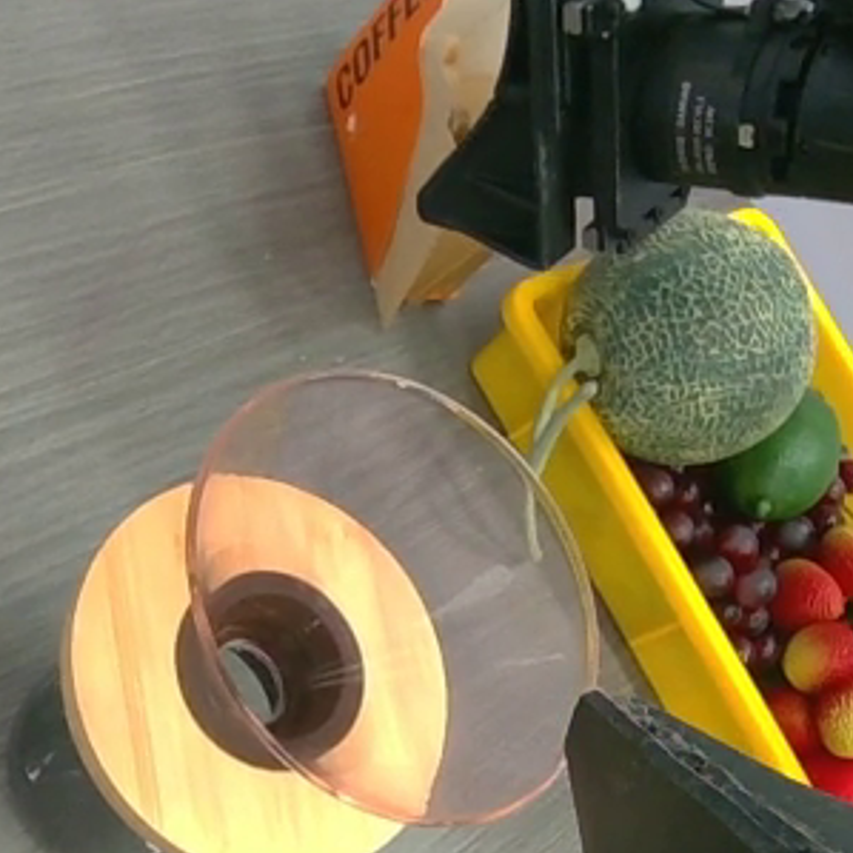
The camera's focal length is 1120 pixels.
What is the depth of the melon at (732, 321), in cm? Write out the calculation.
Real size ~ 10.3 cm
Edge pixels: (596, 391), (807, 283)
Size in the image = sqrt((807 - 596)**2 + (391 - 283)**2) = 237 px
Depth = focal length * real size / size in the image = 1120 * 10.3 / 237 = 48.7 cm
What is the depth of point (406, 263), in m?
0.571
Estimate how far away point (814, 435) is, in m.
0.568
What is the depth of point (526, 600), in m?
0.316
